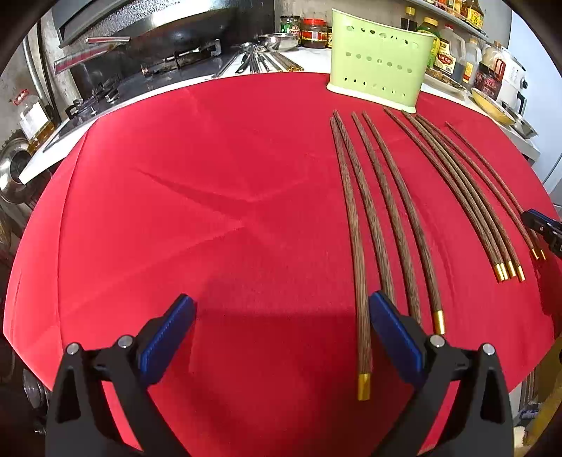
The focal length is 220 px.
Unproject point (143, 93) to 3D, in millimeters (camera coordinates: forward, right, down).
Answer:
(335, -308, -323)

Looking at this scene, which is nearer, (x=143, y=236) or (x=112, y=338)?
(x=112, y=338)

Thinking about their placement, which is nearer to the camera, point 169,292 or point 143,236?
point 169,292

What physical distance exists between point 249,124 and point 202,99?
0.131 meters

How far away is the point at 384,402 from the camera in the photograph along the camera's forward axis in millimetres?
84

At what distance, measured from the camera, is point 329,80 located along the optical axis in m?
0.262

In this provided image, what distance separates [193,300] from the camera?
0.120 meters

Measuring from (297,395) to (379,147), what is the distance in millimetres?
219

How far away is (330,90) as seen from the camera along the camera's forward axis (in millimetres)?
264

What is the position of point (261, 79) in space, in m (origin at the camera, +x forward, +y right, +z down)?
(0.294, -0.033, -0.263)

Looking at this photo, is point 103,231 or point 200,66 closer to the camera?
point 103,231

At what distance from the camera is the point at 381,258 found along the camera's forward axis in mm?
128

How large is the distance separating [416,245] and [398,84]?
240 mm

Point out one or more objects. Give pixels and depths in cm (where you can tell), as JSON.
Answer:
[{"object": "pale green perforated utensil holder", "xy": [379, 60]}, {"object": "pan", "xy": [169, 42]}, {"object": "red cloth", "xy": [211, 176], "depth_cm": 17.2}]

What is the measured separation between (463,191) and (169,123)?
356 millimetres

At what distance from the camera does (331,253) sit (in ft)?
0.435

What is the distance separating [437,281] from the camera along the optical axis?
0.385 feet

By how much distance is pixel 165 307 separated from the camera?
11.7 cm
